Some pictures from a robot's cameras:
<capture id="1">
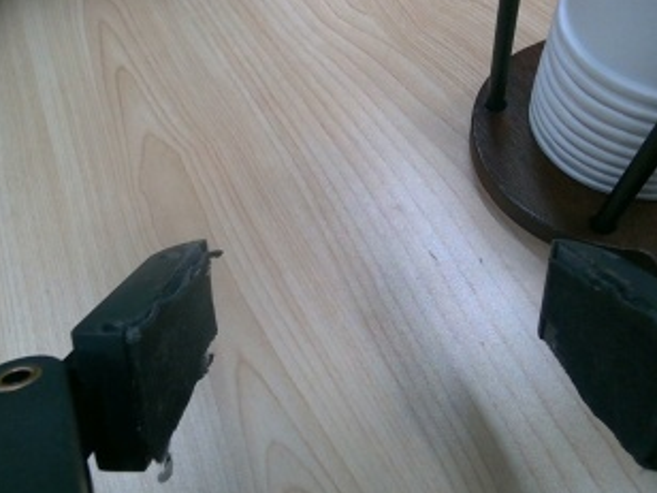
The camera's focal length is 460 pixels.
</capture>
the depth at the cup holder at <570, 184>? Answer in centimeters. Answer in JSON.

{"result_cm": 16.2}

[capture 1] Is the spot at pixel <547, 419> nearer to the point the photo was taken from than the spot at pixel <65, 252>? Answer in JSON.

{"result": true}

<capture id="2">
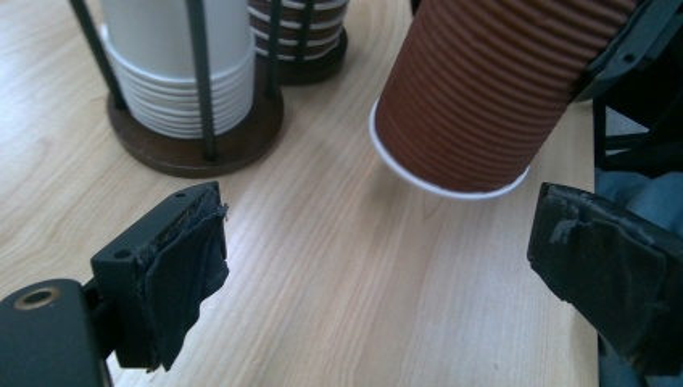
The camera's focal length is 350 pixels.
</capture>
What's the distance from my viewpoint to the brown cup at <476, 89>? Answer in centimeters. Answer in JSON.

{"result_cm": 12.7}

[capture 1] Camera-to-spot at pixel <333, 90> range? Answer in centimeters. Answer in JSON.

{"result_cm": 22.0}

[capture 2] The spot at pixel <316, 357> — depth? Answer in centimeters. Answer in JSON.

{"result_cm": 17.3}

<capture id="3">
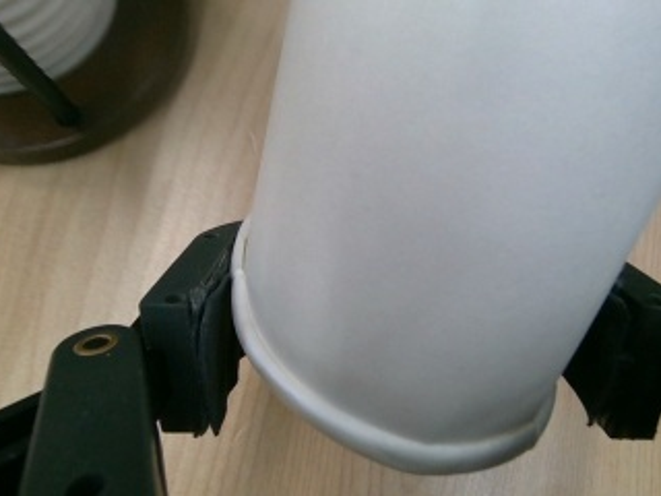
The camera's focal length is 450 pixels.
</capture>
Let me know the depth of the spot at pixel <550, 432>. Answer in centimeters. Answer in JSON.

{"result_cm": 15.0}

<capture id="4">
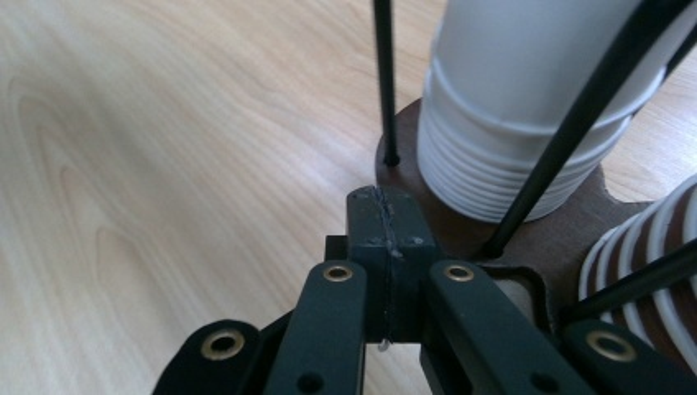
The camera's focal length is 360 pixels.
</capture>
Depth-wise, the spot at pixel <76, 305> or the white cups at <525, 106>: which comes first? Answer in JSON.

{"result": "white cups at <525, 106>"}

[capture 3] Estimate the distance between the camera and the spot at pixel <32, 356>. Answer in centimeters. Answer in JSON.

{"result_cm": 14.0}

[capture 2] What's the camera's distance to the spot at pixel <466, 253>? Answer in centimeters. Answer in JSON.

{"result_cm": 22.5}

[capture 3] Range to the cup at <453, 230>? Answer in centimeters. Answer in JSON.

{"result_cm": 5.1}

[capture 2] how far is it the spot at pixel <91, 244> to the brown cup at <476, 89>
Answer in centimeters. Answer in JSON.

{"result_cm": 19.4}

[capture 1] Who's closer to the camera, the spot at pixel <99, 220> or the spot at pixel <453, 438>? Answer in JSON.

{"result": "spot at pixel <453, 438>"}

